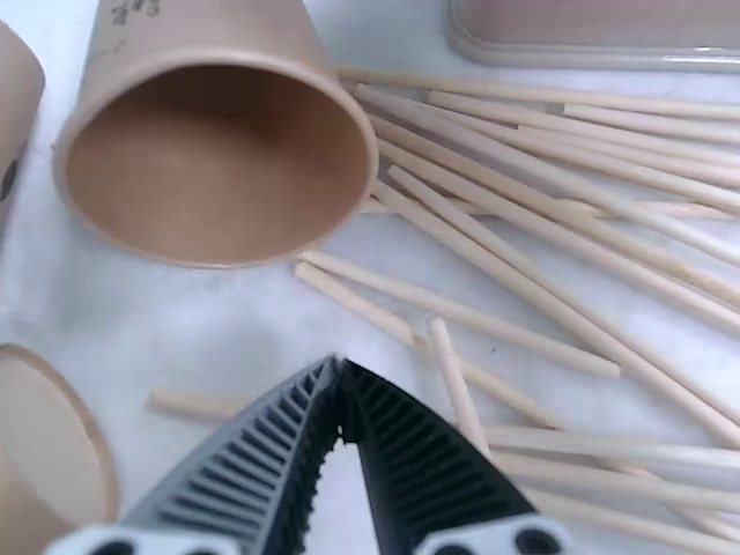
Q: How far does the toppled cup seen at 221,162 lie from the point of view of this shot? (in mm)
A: 153 mm
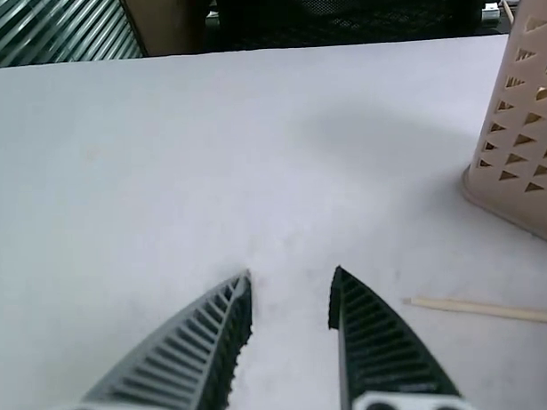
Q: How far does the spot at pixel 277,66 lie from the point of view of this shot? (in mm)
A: 374 mm
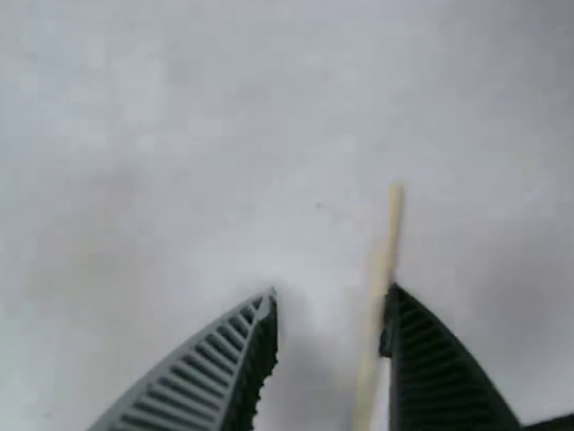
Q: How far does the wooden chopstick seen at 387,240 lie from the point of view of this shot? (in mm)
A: 126 mm
